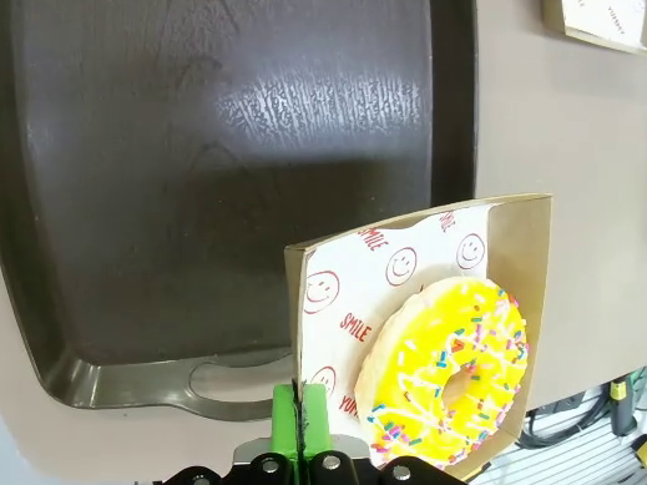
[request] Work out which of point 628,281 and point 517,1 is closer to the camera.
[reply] point 517,1
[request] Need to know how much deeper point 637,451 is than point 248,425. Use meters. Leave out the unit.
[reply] 0.434
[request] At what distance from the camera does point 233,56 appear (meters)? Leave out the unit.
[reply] 0.237
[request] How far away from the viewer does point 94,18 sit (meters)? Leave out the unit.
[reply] 0.211
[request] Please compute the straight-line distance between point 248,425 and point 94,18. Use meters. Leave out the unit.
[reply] 0.297
